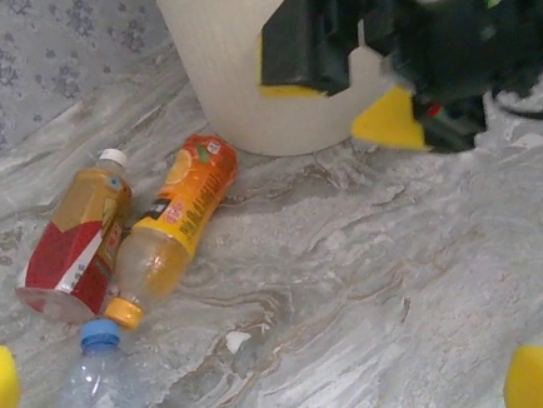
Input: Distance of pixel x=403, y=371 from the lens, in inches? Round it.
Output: 16 in or so.
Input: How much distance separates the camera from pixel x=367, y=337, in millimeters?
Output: It's roughly 419 mm from the lens.
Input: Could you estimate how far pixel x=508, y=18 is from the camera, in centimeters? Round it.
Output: The depth is 22 cm.
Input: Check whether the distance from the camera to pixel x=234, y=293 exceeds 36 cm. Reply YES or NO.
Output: YES
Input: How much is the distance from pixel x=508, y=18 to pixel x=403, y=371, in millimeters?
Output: approx 279 mm
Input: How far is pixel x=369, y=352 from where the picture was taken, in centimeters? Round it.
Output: About 41 cm.
